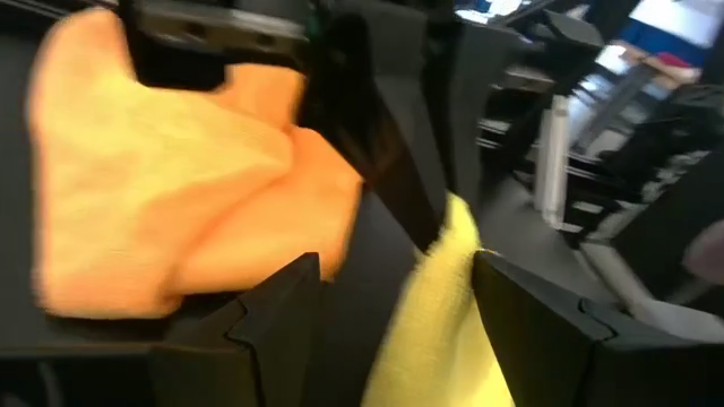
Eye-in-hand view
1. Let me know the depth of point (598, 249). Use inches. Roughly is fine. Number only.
91
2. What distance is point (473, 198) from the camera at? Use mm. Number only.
118
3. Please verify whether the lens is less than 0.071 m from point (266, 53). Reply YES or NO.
NO
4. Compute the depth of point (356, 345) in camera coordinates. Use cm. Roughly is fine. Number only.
20
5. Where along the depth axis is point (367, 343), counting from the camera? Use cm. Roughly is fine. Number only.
20
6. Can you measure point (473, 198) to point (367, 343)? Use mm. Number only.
120
